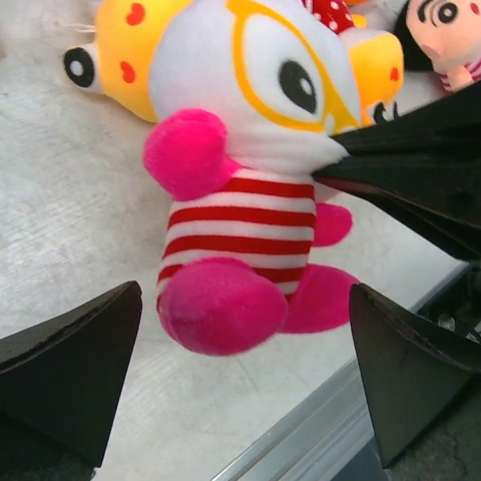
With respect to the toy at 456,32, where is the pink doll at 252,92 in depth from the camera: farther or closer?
Closer

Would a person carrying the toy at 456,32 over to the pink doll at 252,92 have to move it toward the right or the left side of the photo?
Left

